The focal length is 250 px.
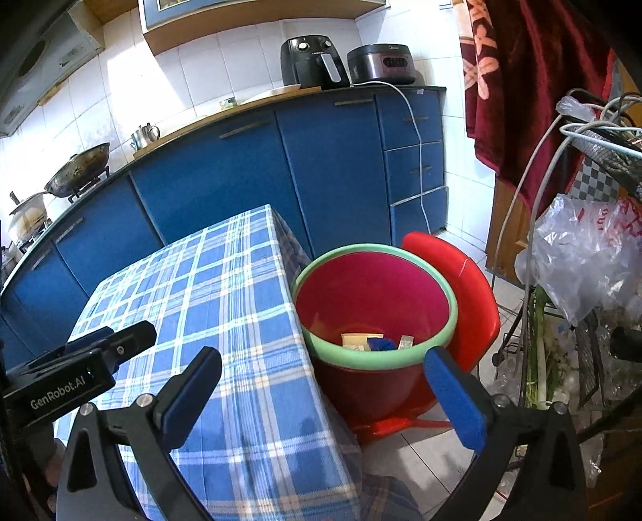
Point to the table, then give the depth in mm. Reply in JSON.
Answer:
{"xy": [225, 305], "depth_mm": 300}

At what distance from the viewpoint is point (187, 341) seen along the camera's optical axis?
10.36 inches

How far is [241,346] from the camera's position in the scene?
0.794 feet

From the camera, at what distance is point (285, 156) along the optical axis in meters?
0.699

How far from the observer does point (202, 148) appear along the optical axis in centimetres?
57.0

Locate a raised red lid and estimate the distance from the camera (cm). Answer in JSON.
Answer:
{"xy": [466, 289], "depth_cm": 34.8}

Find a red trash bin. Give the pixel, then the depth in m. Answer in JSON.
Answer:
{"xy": [377, 289], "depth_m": 0.462}

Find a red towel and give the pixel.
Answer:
[522,80]

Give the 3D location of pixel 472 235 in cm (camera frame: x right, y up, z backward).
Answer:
(77.9, 22.1, -108.9)

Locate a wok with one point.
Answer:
(80,166)

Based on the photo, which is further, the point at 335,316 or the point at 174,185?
the point at 174,185

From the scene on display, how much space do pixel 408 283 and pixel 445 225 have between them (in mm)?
1002

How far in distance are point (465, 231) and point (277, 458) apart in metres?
1.309

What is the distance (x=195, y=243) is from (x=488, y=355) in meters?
0.930

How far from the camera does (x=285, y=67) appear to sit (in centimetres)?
73.5

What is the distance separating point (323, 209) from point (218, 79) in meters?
0.846

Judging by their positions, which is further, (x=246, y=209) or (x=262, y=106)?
(x=246, y=209)

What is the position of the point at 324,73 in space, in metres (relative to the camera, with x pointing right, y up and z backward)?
(0.008, 0.788, -0.707)

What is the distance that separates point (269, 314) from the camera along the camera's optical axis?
27.0cm

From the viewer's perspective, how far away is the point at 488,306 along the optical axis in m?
0.292

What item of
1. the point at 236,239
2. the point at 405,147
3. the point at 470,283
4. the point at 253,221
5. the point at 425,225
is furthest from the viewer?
the point at 425,225

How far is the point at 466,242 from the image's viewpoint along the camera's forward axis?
1122mm

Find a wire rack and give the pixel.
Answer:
(588,364)
